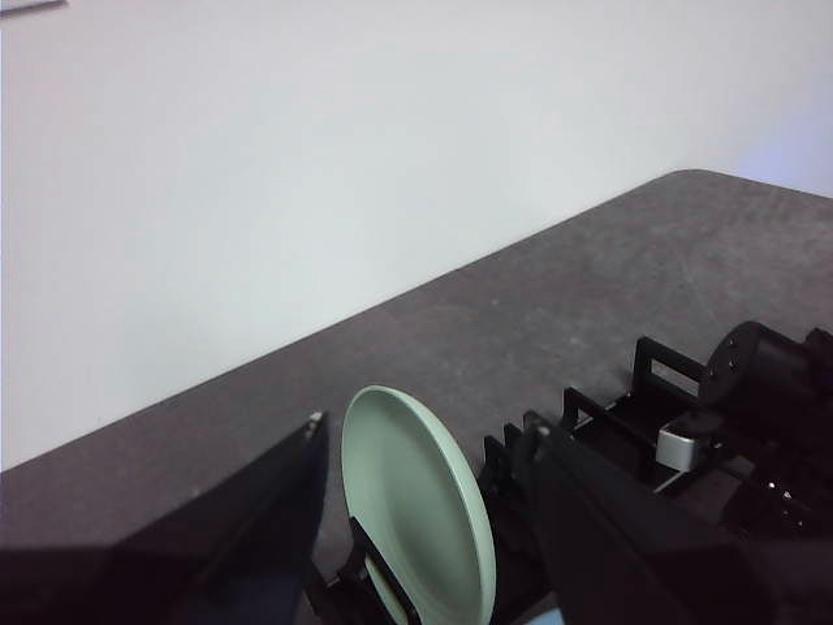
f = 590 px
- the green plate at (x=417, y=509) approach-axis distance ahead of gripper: 27 centimeters
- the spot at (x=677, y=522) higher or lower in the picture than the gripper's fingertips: lower
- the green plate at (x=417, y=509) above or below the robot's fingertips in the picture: below
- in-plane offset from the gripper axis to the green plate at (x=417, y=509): left 1 centimeter, then down 24 centimeters
